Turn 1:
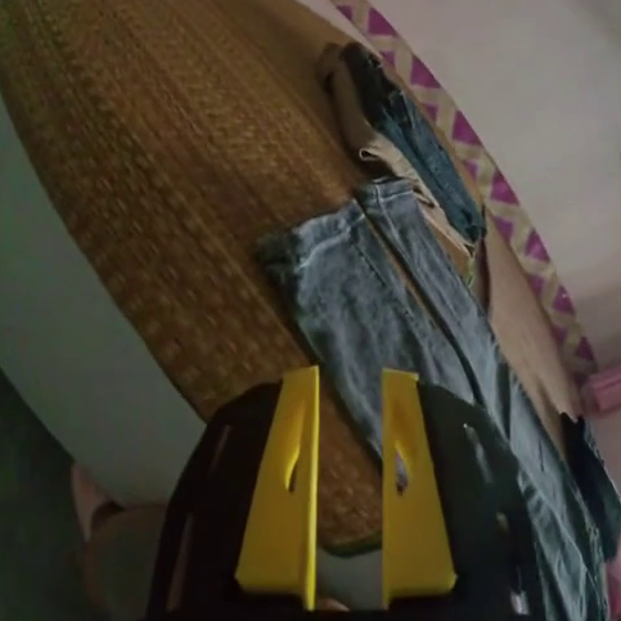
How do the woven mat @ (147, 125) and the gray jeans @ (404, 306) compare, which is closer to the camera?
the woven mat
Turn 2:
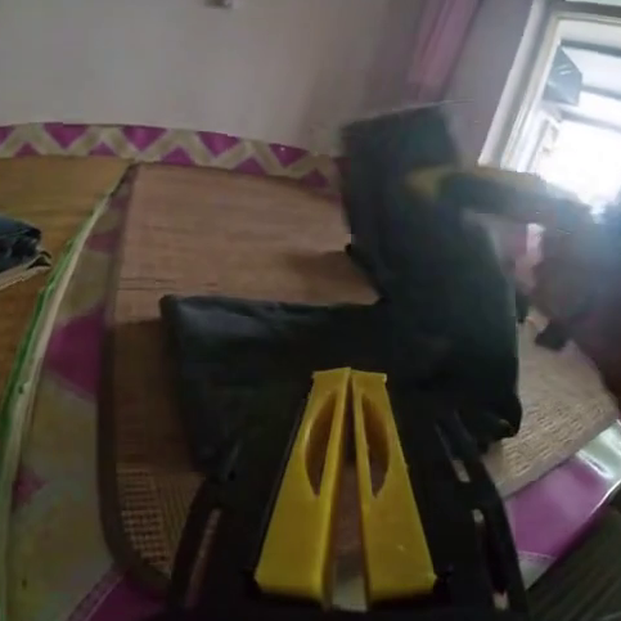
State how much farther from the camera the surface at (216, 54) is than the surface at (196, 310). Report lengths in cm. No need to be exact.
approximately 113 centimeters
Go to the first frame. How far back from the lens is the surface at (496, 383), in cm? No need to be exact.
approximately 56 centimeters
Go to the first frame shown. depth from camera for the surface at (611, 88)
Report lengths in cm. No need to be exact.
approximately 131 centimeters
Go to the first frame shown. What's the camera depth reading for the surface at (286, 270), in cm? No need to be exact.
approximately 29 centimeters
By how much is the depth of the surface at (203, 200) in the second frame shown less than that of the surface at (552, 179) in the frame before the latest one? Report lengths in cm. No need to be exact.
55 centimeters
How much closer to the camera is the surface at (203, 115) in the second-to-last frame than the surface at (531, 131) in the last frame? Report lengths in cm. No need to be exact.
128 centimeters
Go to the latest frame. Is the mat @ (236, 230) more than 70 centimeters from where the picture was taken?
yes
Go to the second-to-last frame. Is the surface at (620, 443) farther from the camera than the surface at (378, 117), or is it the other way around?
the surface at (620, 443)
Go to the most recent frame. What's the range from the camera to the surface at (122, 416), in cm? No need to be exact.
approximately 32 centimeters
